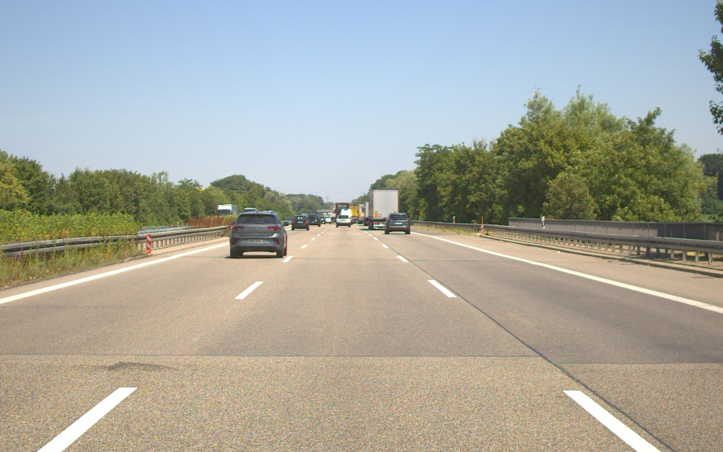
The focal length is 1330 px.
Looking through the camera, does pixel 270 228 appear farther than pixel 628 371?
Yes

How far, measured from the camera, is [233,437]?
9.06 metres

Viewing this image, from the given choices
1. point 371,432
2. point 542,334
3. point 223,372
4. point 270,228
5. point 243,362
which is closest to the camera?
point 371,432

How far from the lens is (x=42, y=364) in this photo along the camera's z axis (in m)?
13.2

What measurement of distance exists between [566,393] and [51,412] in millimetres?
4330

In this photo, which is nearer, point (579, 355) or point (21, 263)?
point (579, 355)

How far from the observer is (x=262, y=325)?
1801cm

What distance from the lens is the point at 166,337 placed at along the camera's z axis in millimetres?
16287

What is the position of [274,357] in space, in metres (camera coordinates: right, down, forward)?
(-0.92, 1.39, 14.16)

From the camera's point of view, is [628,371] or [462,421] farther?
[628,371]

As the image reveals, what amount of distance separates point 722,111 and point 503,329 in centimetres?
2505

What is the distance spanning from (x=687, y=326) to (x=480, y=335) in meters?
3.11

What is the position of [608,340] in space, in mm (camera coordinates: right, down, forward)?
(2977, 1380, 16037)

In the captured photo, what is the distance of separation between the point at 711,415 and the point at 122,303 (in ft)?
45.1

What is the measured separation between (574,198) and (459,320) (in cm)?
5999

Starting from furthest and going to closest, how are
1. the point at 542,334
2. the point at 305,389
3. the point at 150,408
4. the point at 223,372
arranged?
the point at 542,334
the point at 223,372
the point at 305,389
the point at 150,408

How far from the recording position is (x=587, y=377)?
1258 centimetres

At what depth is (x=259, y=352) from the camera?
47.2 feet

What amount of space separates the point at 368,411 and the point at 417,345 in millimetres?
5216

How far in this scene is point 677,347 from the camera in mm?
15644

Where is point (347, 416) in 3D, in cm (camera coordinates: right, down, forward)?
(-10, 144, 1005)

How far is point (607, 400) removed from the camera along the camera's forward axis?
11.0m

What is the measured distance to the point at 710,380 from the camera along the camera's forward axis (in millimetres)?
12383
